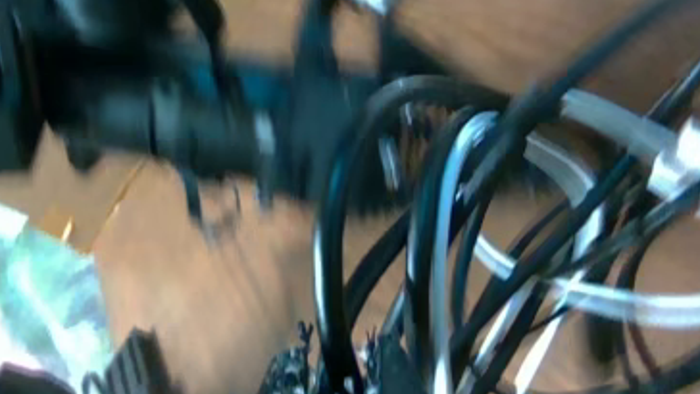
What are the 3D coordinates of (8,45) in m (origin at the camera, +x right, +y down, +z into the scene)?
(-0.131, -0.058, 0.229)

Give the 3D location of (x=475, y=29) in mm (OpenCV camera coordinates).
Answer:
(96, -129, 482)

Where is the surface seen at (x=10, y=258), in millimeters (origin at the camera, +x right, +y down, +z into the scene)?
(-530, 96, 946)

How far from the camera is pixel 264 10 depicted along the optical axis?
86.4cm

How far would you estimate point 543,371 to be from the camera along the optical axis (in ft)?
1.025

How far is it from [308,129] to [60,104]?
0.102 m

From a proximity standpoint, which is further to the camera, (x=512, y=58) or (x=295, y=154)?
(x=512, y=58)

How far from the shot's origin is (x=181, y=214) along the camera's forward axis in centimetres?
74.6

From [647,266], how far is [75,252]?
899 millimetres

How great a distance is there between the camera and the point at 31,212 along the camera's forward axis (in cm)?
91.7

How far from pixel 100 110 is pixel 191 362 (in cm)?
37.7

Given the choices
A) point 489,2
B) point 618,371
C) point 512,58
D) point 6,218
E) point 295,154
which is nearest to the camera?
point 295,154

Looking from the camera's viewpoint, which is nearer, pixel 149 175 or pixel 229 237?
pixel 229 237

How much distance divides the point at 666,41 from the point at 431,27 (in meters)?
0.218

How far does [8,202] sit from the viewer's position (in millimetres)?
898

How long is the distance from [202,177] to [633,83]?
244mm

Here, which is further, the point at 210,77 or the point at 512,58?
the point at 512,58

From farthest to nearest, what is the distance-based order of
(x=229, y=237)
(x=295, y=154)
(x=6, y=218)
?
(x=6, y=218)
(x=229, y=237)
(x=295, y=154)

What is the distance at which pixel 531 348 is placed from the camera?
322 mm

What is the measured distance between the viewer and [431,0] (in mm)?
550

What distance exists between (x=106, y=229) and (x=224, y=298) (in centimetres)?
45.5

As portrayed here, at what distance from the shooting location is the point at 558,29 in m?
0.415

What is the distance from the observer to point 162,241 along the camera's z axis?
0.754 meters
